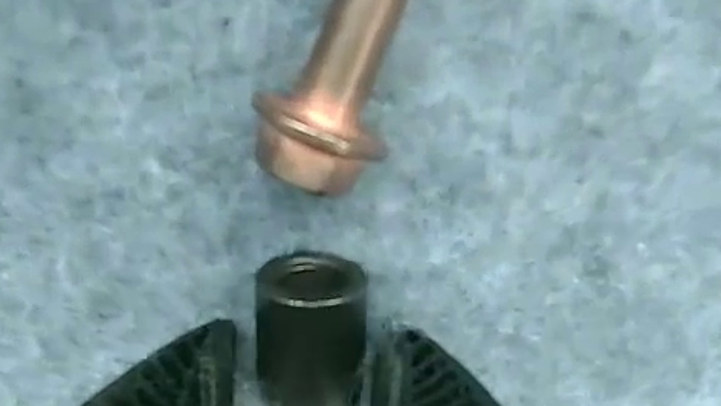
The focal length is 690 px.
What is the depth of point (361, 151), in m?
0.098
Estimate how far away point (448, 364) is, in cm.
10.9
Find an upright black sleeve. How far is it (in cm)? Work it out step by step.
Location: (310, 357)
Edge pixels: (255, 364), (364, 364)
Size in the image = 364 − 255 = 109 px
Physical size ≈ 1.8 cm
Depth = focal length × physical size / size in the image = 690 × 1.8 / 109 = 11.4 cm
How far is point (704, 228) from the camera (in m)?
0.116
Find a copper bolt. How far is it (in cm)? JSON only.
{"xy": [359, 29], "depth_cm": 9.4}
